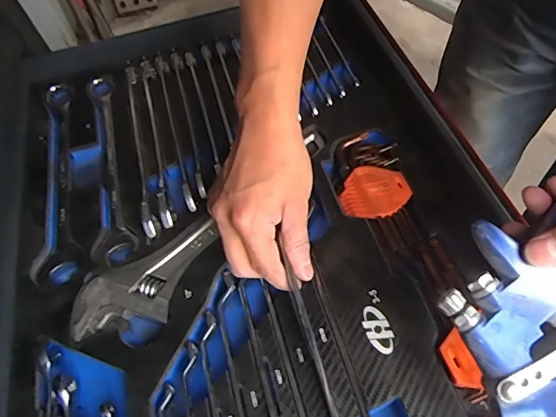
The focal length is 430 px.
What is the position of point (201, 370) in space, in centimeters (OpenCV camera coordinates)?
(-6.1, 13.1, 35.1)

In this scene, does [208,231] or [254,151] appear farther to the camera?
[208,231]

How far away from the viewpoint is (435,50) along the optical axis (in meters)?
1.455

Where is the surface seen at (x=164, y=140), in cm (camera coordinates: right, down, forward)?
(-12.2, -7.4, 48.6)

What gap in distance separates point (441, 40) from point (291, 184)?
1379 mm

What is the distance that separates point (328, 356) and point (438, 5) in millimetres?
1753

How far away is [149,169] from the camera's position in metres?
0.463

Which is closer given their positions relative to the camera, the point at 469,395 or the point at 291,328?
the point at 469,395

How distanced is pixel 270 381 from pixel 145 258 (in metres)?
0.162

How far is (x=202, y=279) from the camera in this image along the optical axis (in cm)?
38.0

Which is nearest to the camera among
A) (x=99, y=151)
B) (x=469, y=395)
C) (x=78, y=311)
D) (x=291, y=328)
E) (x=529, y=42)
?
(x=469, y=395)

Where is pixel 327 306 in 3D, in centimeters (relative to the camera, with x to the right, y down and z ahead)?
(4.0, 8.0, 34.8)

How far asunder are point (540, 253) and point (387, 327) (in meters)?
0.141

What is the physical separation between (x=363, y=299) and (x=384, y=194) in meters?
0.106

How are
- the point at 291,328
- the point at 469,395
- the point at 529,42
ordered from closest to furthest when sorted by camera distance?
the point at 469,395 → the point at 291,328 → the point at 529,42

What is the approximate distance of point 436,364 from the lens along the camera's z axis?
311 mm

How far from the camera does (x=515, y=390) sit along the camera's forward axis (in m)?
0.216

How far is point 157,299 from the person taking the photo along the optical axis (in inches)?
14.68

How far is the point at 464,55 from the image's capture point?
51.2cm

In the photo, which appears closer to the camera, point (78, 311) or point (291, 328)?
point (291, 328)

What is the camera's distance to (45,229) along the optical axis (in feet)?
1.417

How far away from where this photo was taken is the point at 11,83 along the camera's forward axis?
0.507m

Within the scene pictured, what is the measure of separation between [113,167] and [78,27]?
5.358 feet
